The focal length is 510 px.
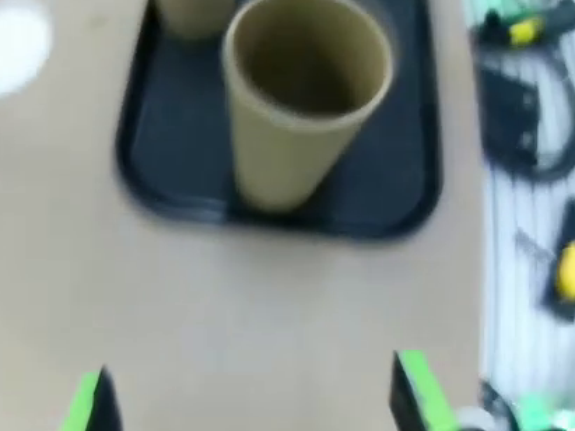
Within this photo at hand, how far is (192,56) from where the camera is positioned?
419mm

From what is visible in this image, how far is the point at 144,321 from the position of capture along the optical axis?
355mm

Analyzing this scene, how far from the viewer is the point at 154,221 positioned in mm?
377

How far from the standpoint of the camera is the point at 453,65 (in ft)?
1.482

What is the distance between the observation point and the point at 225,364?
0.354 m

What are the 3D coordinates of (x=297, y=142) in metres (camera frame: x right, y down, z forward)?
(0.005, -0.037, 0.255)

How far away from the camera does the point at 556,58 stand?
2.165 ft

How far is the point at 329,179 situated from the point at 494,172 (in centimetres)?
29.2

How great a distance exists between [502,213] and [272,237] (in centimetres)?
33.3

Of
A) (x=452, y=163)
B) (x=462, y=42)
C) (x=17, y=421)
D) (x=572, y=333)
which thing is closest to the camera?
(x=17, y=421)

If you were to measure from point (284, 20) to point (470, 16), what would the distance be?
0.497 metres

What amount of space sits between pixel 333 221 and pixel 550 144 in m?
0.401

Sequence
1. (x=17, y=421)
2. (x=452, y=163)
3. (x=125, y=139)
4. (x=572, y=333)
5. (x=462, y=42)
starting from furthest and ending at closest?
(x=572, y=333)
(x=462, y=42)
(x=452, y=163)
(x=125, y=139)
(x=17, y=421)

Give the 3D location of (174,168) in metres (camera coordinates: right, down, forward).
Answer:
(-0.088, -0.037, 0.389)

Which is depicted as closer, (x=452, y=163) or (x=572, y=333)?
(x=452, y=163)

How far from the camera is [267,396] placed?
35.1 centimetres

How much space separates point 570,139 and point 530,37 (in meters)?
0.149

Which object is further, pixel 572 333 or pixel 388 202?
pixel 572 333

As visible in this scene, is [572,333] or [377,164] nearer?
[377,164]

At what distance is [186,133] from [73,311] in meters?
0.165

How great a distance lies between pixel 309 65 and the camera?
32.5 centimetres

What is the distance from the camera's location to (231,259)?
37.7 cm

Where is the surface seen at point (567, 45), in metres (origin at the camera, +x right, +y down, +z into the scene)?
(0.439, -0.254, 0.677)
